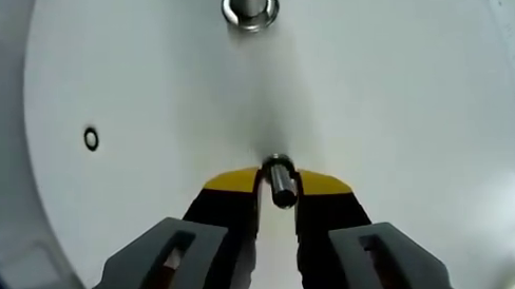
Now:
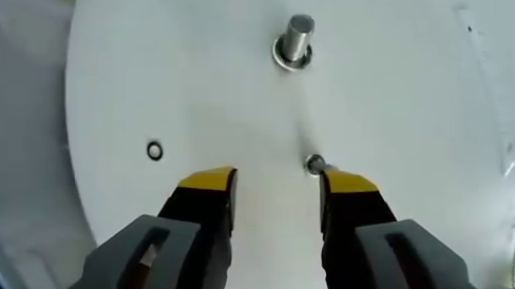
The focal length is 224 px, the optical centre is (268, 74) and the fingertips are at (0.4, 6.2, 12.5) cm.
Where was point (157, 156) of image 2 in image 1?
[93, 145]
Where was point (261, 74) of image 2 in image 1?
[212, 37]
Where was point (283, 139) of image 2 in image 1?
[242, 120]
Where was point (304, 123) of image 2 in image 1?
[270, 97]
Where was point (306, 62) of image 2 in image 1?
[271, 19]
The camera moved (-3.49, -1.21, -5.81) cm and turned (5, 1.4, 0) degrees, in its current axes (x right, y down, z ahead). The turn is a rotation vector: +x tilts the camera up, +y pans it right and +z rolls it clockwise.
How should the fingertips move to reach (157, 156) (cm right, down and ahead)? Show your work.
Same point in image 1: (93, 145)
Lens distortion: too large to triangulate
Depth by eye ≈ 18.2 cm
Right of the camera ≈ -10.5 cm
Down from the camera ≈ 7.8 cm
Offset = (right, down, depth) - fingertips = (-10.5, 7.8, 18.2) - (0.4, 6.2, 12.5) = (-10.9, 1.6, 5.7) cm
Would the fingertips close on that exact spot? no
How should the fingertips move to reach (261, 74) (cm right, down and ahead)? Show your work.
Same point in image 1: (212, 37)
Lens distortion: small
With the camera's turn undone = (212, 37) rotated by (-5, -1.4, 0) degrees = (207, 57)
Disparity in x = 207 - 261 = -54 px
Pixels from centre = 207 - 268 = -61 px
Depth = (focal length · move right - pixels from centre · move ahead) / disparity = (224 · (-3.49) - (-61) · (-5.81)) / (-54) = (-781.76 - 354.41) / (-54) = -1136.17 / (-54) = 21.0 cm
Right of the camera = (x - centre x) · depth / focal length = (261 - 268) · 21.0 / 224 = -0.7 cm
Down from the camera = (y - centre y) · depth / focal length = (74 - 74) · 21.0 / 224 = 0.0 cm
Offset = (right, down, depth) - fingertips = (-0.7, 0.0, 21.0) - (0.4, 6.2, 12.5) = (-1.1, -6.2, 8.5) cm
Would the fingertips close on that exact spot? no
